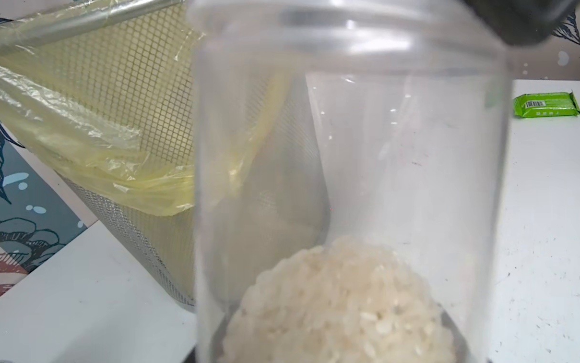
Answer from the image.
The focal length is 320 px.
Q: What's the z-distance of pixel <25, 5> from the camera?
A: around 49.5 centimetres
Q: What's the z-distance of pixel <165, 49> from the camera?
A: around 19.6 centimetres
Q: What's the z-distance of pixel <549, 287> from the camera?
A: around 27.0 centimetres
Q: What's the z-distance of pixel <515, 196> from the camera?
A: around 34.5 centimetres
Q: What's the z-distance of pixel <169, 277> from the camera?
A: around 34.4 centimetres
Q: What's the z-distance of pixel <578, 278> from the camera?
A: around 26.6 centimetres
